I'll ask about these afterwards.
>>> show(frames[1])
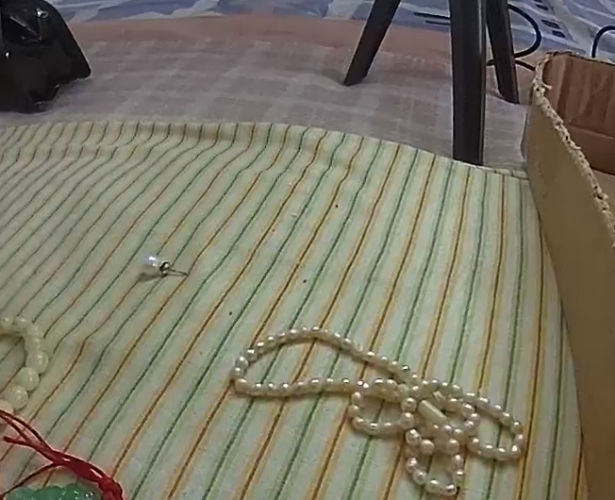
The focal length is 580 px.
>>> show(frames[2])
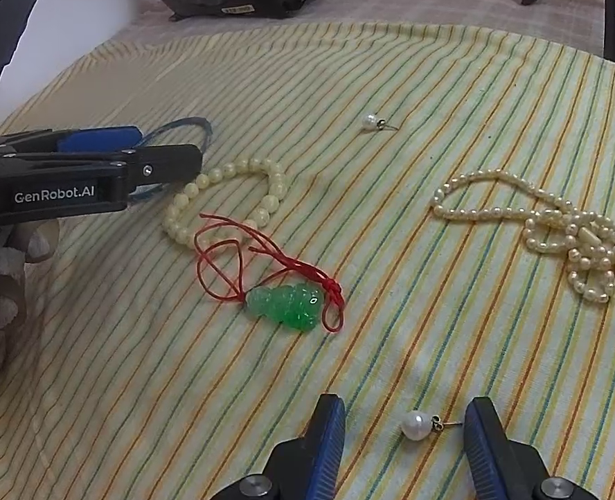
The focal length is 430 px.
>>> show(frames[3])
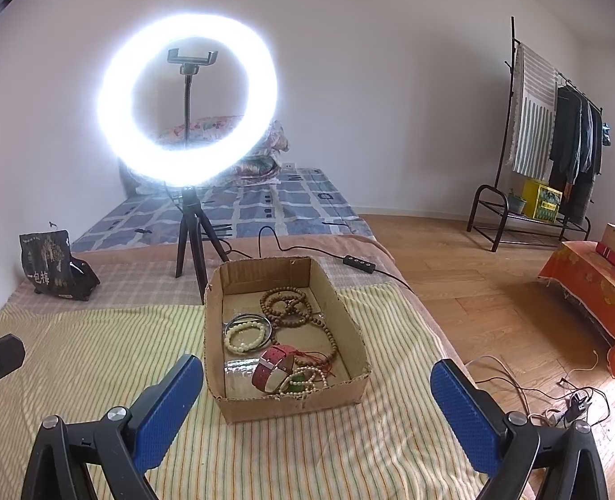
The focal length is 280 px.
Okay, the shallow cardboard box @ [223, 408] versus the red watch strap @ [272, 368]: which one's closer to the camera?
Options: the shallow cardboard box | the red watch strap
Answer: the shallow cardboard box
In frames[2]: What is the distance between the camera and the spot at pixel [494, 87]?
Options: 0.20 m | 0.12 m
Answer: 0.20 m
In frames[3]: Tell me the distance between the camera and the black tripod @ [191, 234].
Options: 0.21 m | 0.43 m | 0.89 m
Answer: 0.43 m
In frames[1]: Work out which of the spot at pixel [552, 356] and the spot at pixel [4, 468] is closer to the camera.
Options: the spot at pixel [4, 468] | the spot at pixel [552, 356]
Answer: the spot at pixel [4, 468]
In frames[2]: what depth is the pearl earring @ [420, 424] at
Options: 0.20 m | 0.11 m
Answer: 0.11 m
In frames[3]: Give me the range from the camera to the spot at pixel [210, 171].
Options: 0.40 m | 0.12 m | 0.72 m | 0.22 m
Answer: 0.40 m
